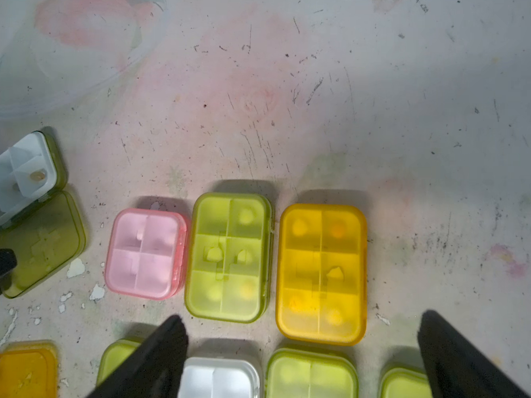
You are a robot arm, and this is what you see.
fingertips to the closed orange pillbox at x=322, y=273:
116 millimeters
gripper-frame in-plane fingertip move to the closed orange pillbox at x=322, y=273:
19 millimeters right, 71 millimeters down
